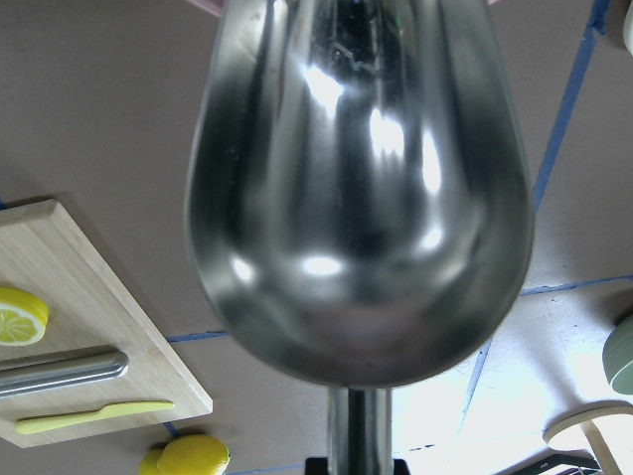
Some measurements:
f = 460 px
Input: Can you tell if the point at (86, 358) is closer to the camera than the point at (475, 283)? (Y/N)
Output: N.
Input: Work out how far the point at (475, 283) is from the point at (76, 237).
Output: 31.0 centimeters.
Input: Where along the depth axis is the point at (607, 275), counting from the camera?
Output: 45.4 centimeters.
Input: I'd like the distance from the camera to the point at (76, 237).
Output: 33.3 centimeters.
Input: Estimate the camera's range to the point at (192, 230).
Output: 11.9 centimeters.
